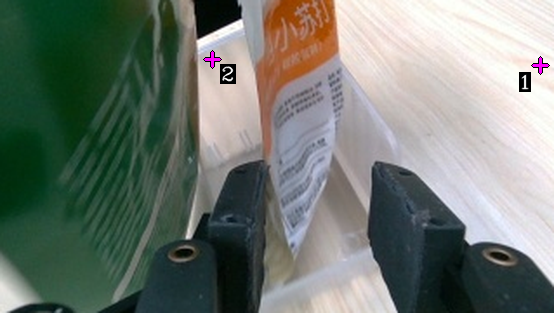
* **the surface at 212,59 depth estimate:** 24.1 centimetres
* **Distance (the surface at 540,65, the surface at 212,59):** 23.6 centimetres
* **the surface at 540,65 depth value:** 27.4 centimetres
